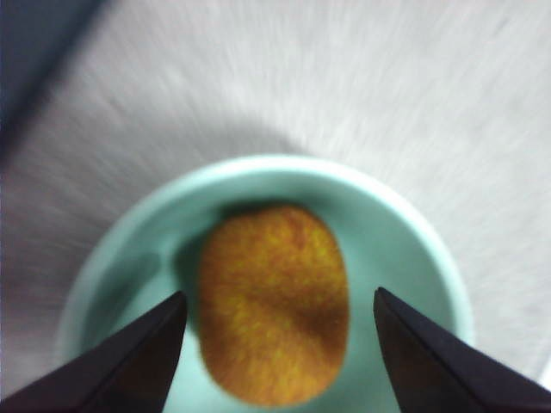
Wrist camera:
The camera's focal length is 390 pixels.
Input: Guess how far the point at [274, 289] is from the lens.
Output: 0.129 m
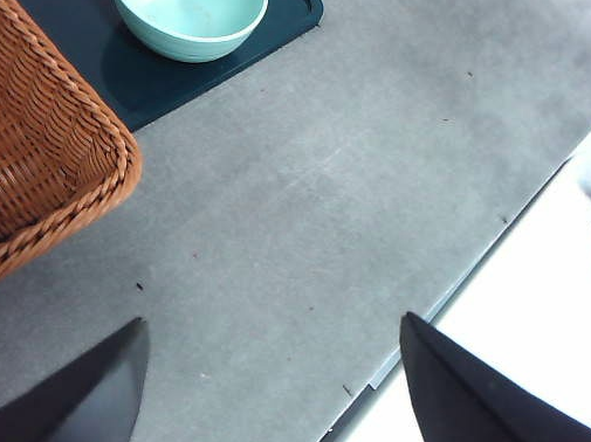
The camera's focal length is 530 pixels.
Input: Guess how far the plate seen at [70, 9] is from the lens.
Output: 0.414 m
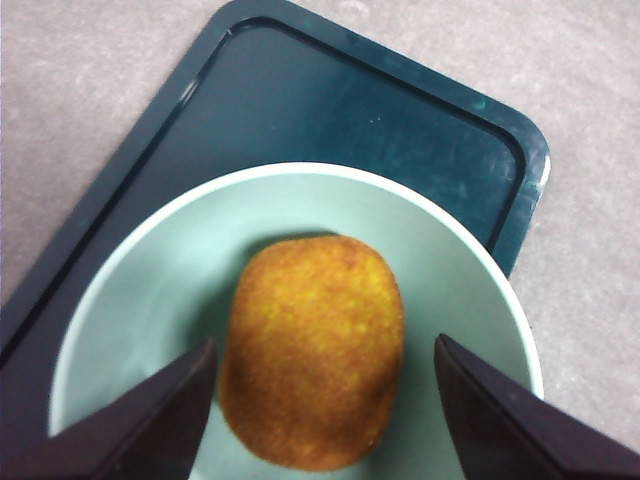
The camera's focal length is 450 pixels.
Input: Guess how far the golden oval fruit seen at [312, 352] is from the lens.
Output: 0.131 m
